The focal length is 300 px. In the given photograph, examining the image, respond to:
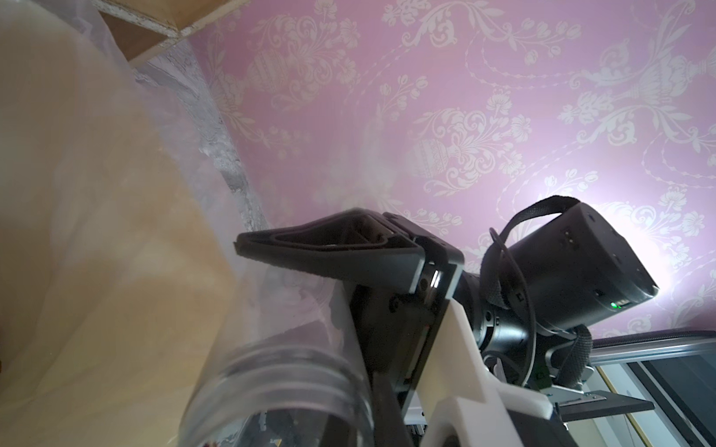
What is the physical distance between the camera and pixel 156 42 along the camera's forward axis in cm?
29.0

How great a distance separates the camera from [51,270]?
0.201 m

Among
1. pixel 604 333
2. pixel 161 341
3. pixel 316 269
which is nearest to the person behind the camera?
pixel 316 269

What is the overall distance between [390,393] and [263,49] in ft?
2.384

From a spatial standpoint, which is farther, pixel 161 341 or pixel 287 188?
pixel 287 188

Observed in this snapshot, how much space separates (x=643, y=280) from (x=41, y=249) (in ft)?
1.221

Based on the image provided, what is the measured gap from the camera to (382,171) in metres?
0.686

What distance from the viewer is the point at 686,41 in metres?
0.497

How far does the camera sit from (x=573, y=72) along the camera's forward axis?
0.547 meters

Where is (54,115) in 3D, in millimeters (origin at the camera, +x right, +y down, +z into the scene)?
(-156, -52, 157)

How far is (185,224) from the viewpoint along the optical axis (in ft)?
0.606

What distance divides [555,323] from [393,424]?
160mm

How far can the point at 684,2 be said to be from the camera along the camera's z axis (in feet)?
1.577

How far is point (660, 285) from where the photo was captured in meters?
0.639

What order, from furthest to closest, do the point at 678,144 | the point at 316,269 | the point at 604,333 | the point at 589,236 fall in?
the point at 604,333, the point at 678,144, the point at 589,236, the point at 316,269

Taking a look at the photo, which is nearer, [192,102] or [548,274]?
[548,274]

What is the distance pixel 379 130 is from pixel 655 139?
1.762 feet

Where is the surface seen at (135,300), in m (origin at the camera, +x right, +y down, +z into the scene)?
(-0.143, 0.046, 0.196)

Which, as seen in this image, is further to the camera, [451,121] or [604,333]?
[604,333]

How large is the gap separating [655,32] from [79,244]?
82.8cm

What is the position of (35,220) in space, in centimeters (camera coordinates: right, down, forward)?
(-20.6, -0.2, 19.5)

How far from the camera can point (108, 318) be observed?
0.201 meters

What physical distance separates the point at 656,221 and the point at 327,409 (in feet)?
2.699
